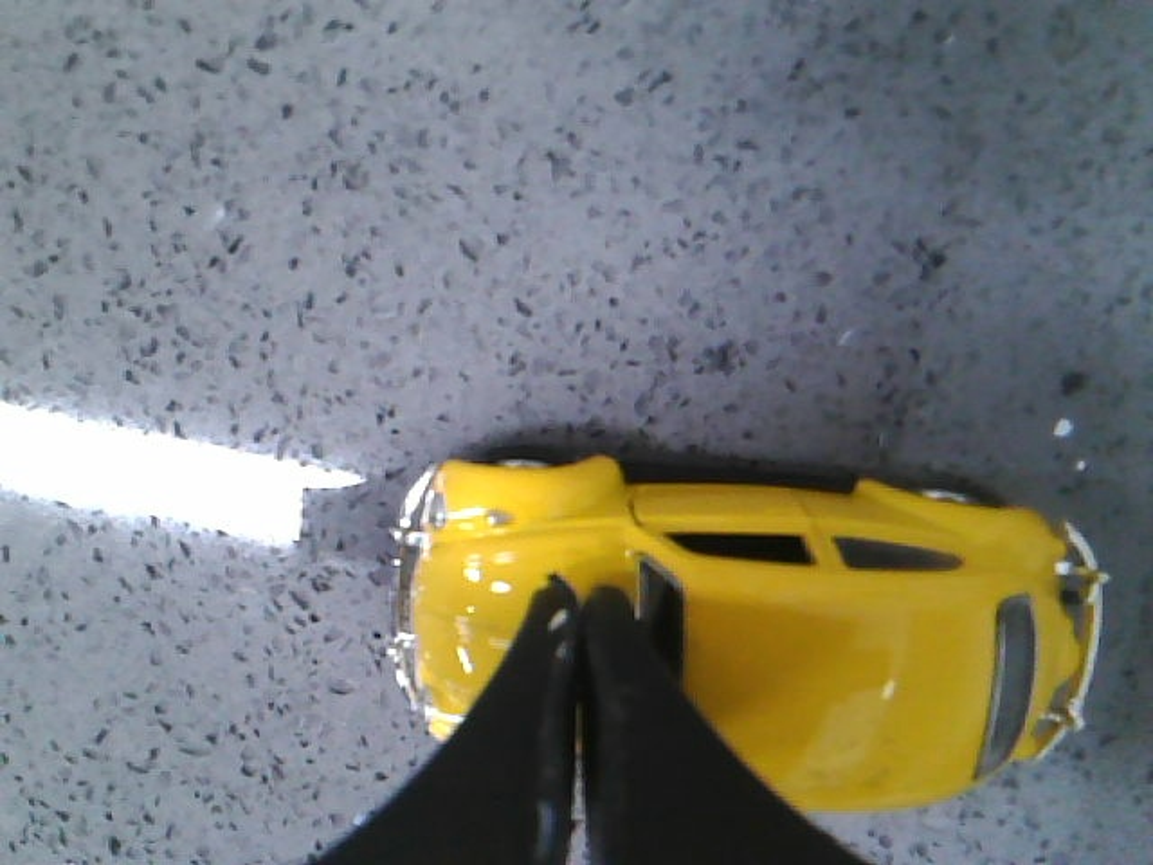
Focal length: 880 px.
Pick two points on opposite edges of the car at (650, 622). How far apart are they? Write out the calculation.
True span ~ 12.3 cm
Endpoints: (394, 597), (1093, 667)
Apparent span = sqrt((1093 - 394)**2 + (667 - 597)**2) = 702 px
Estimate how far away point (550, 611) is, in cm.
10.4
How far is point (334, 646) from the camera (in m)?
0.160
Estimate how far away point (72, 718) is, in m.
0.161
